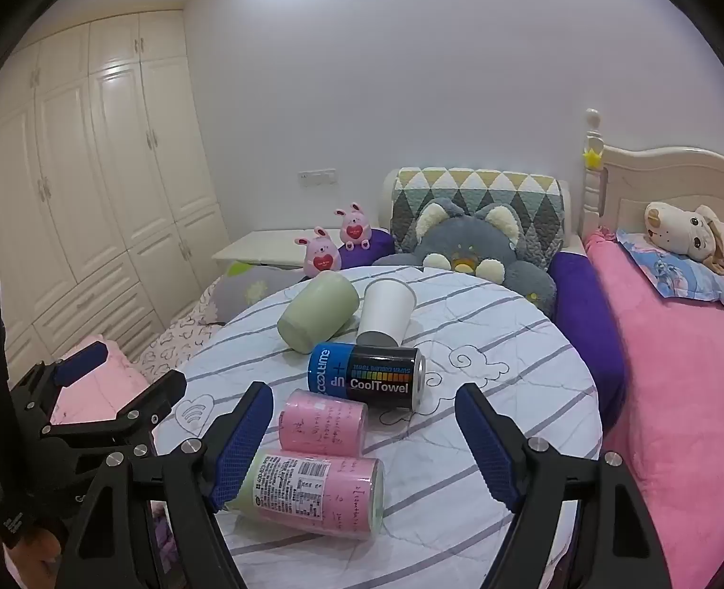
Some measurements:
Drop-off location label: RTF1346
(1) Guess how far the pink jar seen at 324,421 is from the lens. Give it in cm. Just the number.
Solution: 22
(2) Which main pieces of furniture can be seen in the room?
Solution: white wardrobe, round table, bed with pink bedding
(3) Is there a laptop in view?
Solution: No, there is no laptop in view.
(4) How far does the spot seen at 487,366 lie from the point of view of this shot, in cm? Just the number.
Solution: 31
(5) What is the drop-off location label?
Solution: RTF1346
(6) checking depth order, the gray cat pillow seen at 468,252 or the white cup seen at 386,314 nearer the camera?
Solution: white cup
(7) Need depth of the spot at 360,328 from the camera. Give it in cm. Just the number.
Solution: 34
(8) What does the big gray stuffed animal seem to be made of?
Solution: soft plush fabric
